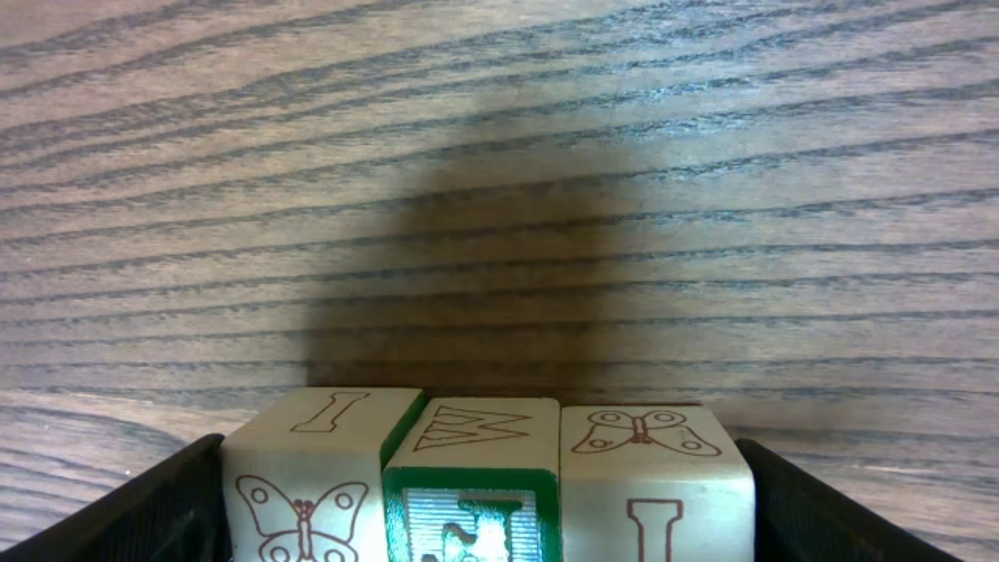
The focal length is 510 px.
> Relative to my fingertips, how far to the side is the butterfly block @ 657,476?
0.9 in to the right
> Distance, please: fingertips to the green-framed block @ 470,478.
0.8 in
